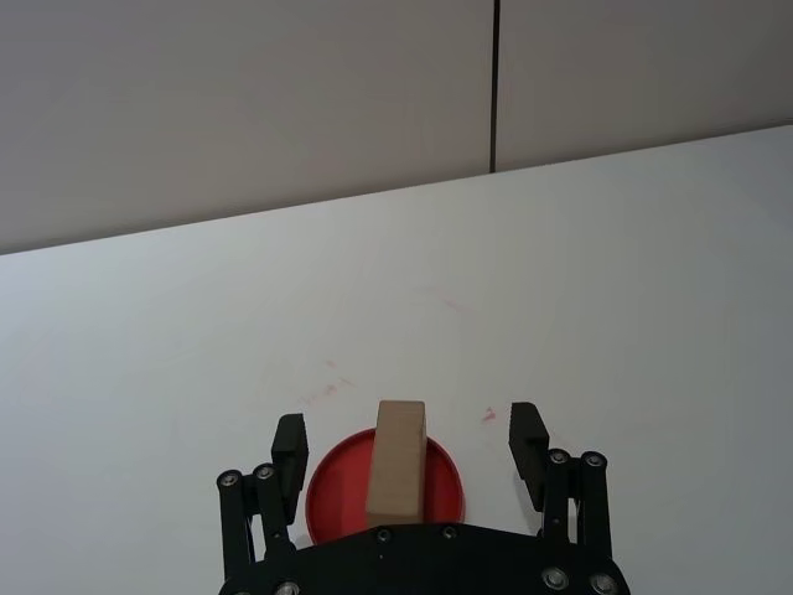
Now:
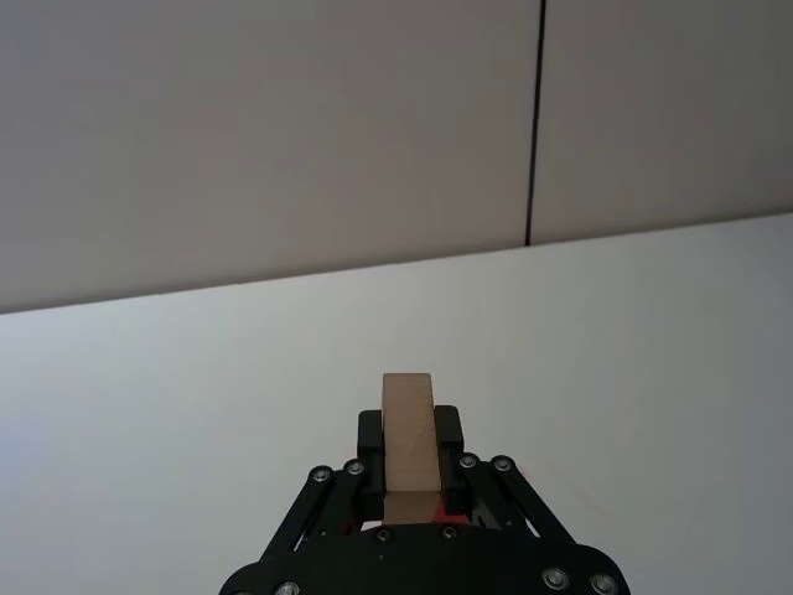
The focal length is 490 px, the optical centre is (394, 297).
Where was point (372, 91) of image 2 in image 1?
out of view
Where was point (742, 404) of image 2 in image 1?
[720, 324]
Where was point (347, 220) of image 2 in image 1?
[296, 149]
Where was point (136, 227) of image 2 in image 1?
[58, 165]
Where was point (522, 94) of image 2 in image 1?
out of view
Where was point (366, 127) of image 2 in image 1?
[307, 37]
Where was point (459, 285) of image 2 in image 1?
[420, 217]
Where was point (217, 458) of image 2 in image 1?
[157, 409]
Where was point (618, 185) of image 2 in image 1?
[590, 101]
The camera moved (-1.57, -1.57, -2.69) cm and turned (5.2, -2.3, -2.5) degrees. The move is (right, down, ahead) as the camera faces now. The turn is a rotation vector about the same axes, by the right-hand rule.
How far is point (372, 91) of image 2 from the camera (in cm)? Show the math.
Match in image 1: out of view, so can't triangulate
Depth by eye ≈ 33.7 cm
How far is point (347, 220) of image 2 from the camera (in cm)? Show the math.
Match in image 1: (296, 149)
Lens distortion: small
With the camera's turn undone = (296, 149) rotated by (-5.2, 2.3, 2.5) degrees = (324, 194)
Parallax in y = 194 − 220 = -26 px
Pixels from centre = 194 − 297 = -103 px
Depth = (focal length × move down − pixels from centre × move ahead) / parallax = (490 × (-1.57) − (-103) × (-2.69)) / (-26) = (-769.3 − 277.07) / (-26) = -1046.37 / (-26) = 40.2 cm
